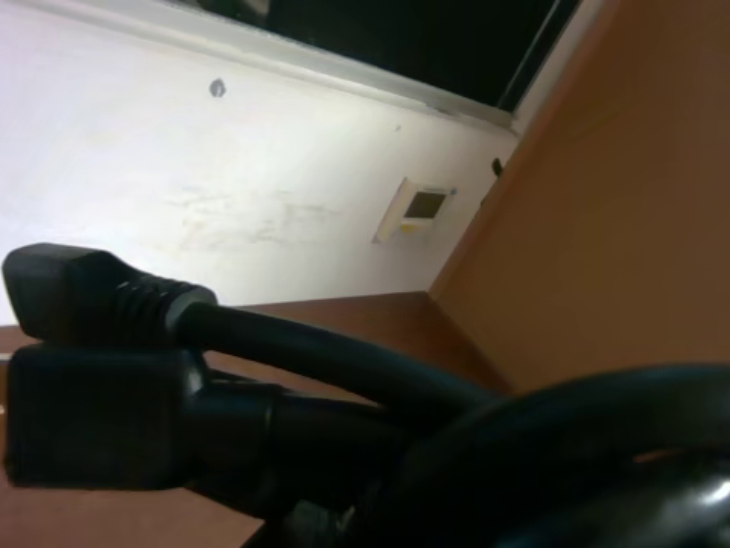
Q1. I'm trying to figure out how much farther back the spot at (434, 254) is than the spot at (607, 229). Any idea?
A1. 7.6 inches

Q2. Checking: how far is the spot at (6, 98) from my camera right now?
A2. 17.5 inches

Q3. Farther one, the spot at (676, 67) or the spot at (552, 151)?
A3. the spot at (552, 151)

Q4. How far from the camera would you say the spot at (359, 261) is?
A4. 34.7 inches

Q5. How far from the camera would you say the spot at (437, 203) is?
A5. 34.9 inches

